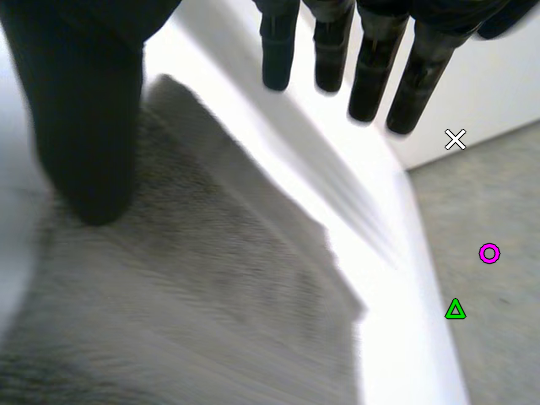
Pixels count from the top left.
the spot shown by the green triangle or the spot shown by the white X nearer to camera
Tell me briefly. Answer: The spot shown by the green triangle is closest.
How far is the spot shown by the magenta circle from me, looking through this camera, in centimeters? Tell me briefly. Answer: The spot shown by the magenta circle sits about 63.6 cm away.
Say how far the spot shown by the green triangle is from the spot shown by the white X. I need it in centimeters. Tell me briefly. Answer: Just about 37.9 cm.
